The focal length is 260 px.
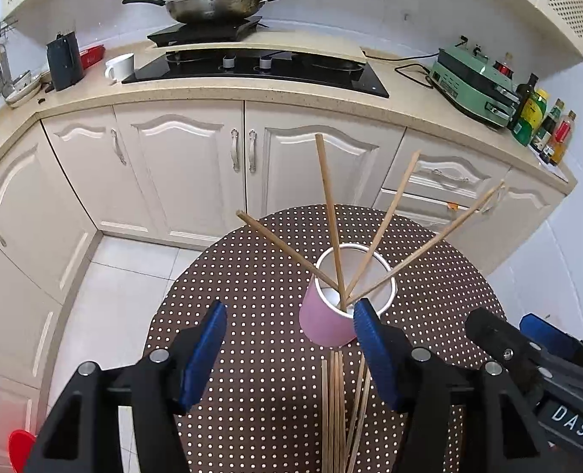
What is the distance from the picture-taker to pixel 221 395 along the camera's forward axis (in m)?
0.246

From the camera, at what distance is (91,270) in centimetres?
99.9

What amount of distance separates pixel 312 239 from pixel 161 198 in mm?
690

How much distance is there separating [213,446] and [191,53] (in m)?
0.904

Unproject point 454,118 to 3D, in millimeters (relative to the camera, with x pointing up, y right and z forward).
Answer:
(335, 461, 585)

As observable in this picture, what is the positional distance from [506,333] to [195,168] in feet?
2.610

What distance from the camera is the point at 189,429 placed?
21.5 cm

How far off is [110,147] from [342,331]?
2.778ft

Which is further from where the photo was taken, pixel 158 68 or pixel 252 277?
pixel 158 68

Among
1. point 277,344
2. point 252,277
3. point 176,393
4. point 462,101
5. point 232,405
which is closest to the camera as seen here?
point 176,393

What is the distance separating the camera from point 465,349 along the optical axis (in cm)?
29.5

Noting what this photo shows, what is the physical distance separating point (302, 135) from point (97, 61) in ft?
3.659

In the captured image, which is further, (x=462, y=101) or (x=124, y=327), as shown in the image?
(x=124, y=327)

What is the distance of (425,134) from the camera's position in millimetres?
568

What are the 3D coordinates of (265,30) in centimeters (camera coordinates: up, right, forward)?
(70.5, -8.8, 69.0)

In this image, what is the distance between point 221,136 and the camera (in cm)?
63.8

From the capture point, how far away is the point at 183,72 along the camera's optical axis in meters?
0.567

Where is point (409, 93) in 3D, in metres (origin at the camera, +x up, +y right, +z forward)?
(0.417, 0.345, 0.629)

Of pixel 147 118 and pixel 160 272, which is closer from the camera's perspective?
pixel 147 118

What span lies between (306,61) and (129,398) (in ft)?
2.694

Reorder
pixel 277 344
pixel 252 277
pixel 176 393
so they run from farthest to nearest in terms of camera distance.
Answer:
pixel 252 277
pixel 277 344
pixel 176 393

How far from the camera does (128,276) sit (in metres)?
1.021

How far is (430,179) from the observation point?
26.81 inches
